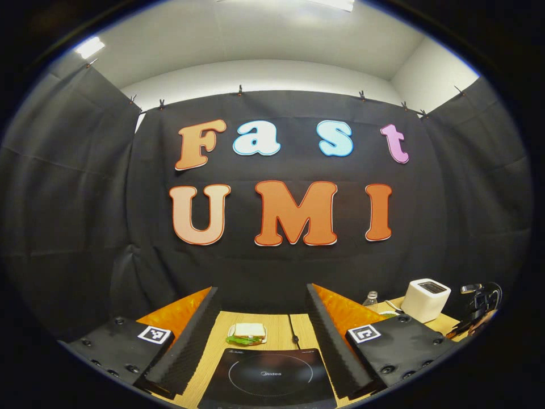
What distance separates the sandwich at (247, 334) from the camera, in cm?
47 cm.
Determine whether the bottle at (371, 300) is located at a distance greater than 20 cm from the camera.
Yes.
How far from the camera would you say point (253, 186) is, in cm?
77 cm.
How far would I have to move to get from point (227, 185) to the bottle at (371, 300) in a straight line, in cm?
75 cm.
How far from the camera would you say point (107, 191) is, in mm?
607 mm.
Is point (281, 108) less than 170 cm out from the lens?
Yes.
